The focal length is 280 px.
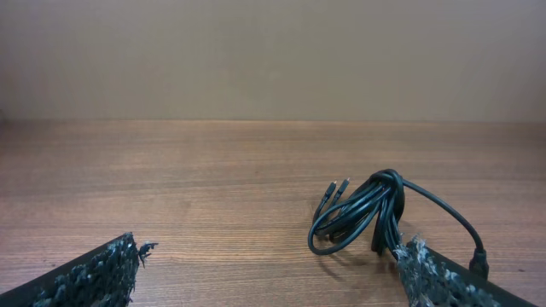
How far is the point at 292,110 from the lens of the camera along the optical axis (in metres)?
0.620

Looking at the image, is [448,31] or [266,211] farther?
[448,31]

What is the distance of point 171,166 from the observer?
450 mm

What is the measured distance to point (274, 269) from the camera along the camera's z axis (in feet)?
0.941

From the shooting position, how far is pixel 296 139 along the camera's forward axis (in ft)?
1.797

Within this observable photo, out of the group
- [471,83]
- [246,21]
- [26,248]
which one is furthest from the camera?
[471,83]

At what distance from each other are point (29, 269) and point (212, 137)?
329mm

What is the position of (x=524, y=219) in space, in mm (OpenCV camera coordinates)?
(333, 87, 364)

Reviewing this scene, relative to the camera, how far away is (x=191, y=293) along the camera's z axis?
26.1 centimetres

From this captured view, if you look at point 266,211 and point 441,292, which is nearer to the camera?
point 441,292

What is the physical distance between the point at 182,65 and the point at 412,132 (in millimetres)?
503

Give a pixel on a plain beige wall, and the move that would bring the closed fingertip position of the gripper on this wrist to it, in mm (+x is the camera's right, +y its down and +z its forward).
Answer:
(273, 51), offset (1, -240, 461)

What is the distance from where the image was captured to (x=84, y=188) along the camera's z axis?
1.295ft

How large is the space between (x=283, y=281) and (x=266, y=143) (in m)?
0.292

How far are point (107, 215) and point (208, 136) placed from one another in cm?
24.5

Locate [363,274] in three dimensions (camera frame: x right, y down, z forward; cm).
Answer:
(9.3, 12.4, 28.5)

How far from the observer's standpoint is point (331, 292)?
266 millimetres

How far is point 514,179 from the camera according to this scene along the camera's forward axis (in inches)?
17.54
